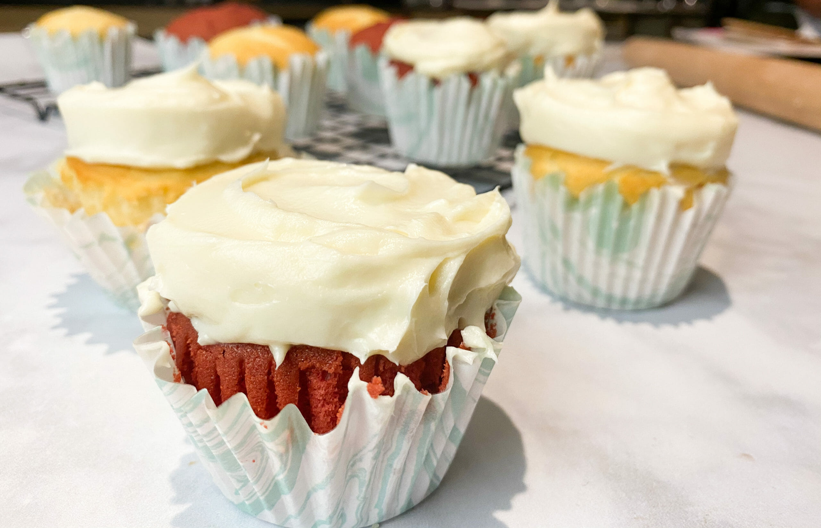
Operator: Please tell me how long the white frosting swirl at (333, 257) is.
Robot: Around 7.2 centimeters
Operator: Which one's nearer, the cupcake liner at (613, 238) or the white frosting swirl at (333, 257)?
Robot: The white frosting swirl
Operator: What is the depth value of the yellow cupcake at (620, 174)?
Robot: Around 25.9 centimeters
